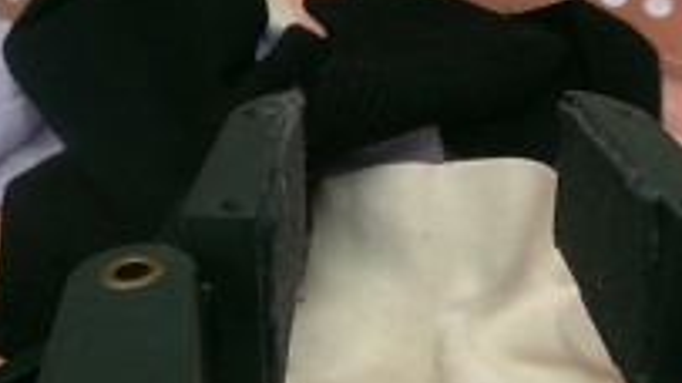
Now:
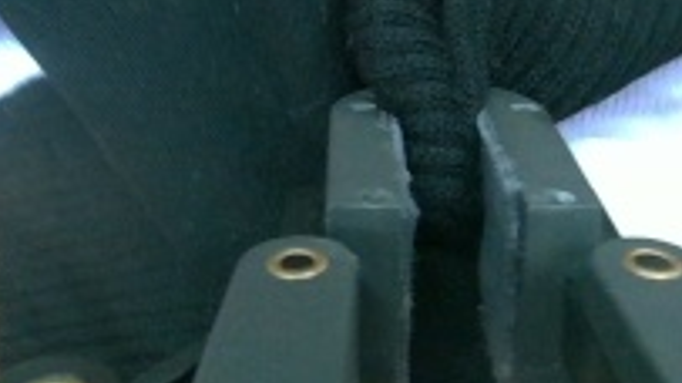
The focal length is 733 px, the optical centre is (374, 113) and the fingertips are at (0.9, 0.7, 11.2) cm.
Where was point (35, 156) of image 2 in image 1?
[47, 198]
